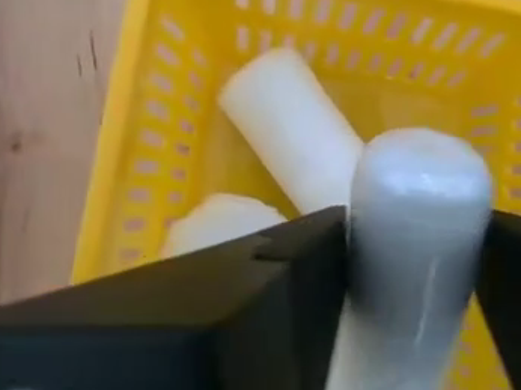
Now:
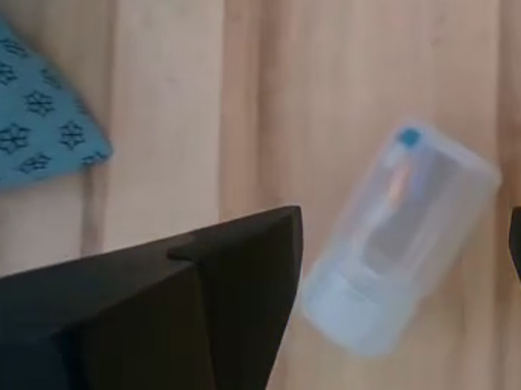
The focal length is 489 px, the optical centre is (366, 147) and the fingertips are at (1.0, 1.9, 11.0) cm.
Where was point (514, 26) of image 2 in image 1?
[0, 40]
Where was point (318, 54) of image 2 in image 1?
out of view
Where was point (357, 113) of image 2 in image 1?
out of view
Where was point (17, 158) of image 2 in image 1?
out of view
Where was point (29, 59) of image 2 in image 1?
out of view
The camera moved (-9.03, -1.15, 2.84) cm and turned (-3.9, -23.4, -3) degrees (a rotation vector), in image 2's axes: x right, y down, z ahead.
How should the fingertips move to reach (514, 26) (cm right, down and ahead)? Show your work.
Same point in image 1: (0, 40)
Lens distortion: small
Without the rotation = (0, 40) rotated by (3.9, 23.4, 3) degrees = (252, 15)
Shift in x = 252 - 514 = -262 px
Pixels from centre = 252 - 366 = -114 px
Depth = (focal length * move right - pixels from centre * move ahead) / shift = (489 * (-9.03) - (-114) * 2.84) / (-262) = (-4415.67 - (-323.76)) / (-262) = -4091.91 / (-262) = 15.6 cm
Right of the camera = (x - centre x) * depth / focal length = (514 - 366) * 15.6 / 489 = 4.7 cm
Down from the camera = (y - centre y) * depth / focal length = (26 - 147) * 15.6 / 489 = -3.9 cm
Offset = (right, down, depth) - fingertips = (4.7, -3.9, 15.6) - (1.0, 1.9, 11.0) = (3.7, -5.8, 4.6) cm
Would closing now pinch that exact spot? no
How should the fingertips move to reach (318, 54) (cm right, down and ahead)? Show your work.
Same point in image 1: out of view, so can't triangulate
Depth: about 16.4 cm
Right of the camera = (x - centre x) * depth / focal length = (318 - 366) * 16.4 / 489 = -1.6 cm
Down from the camera = (y - centre y) * depth / focal length = (54 - 147) * 16.4 / 489 = -3.1 cm
Offset = (right, down, depth) - fingertips = (-1.6, -3.1, 16.4) - (1.0, 1.9, 11.0) = (-2.6, -5.0, 5.4) cm
Would closing now pinch that exact spot? no
